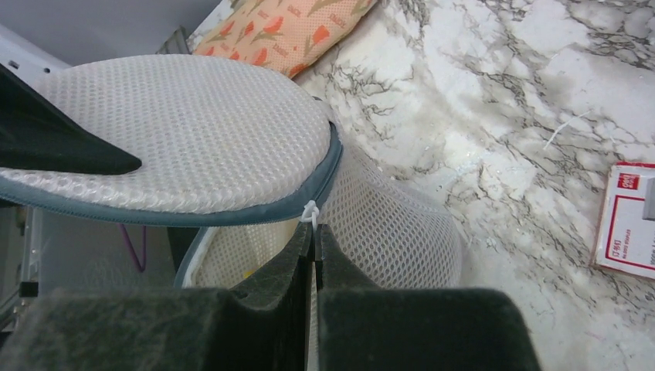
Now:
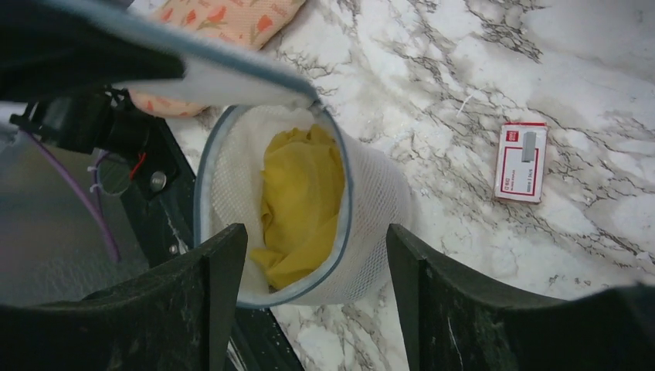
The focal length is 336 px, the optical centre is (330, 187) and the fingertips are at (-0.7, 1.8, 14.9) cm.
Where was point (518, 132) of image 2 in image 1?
[639, 177]
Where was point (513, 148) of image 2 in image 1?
[629, 199]
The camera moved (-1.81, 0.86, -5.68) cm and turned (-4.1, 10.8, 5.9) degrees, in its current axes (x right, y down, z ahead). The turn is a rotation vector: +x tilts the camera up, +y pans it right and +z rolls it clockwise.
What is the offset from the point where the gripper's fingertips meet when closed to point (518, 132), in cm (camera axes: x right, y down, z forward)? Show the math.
In image 1: (639, 177)
Lens distortion: small
Without the rotation = (639, 177) rotated by (4.1, -10.8, -5.9) degrees = (537, 131)
Disparity in x = 537 - 518 = 19 px
Pixels from centre = 537 - 330 = 207 px
Depth = (focal length · move right - pixels from centre · move ahead) / disparity = (336 · (-1.81) - 207 · (-5.68)) / 19 = (-608.16 - (-1175.76)) / 19 = 567.6 / 19 = 29.9 cm
Right of the camera ≈ 17.0 cm
Down from the camera ≈ -5.0 cm
From the fingertips = (right, down, depth) - fingertips = (17.0, -5.0, 29.9) - (-0.7, 1.8, 14.9) = (17.7, -6.8, 15.0) cm
Would the fingertips close on that exact spot? no
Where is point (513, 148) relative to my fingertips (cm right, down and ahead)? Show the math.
In image 1: (629, 199)
Lens distortion: small, but the parallax is too slight for a reliable depth
Depth by eye ≈ 29.8 cm
Right of the camera ≈ 16.4 cm
Down from the camera ≈ -3.5 cm
From the fingertips = (right, down, depth) - fingertips = (16.4, -3.5, 29.8) - (-0.7, 1.8, 14.9) = (17.1, -5.3, 14.9) cm
Would the fingertips close on that exact spot? no
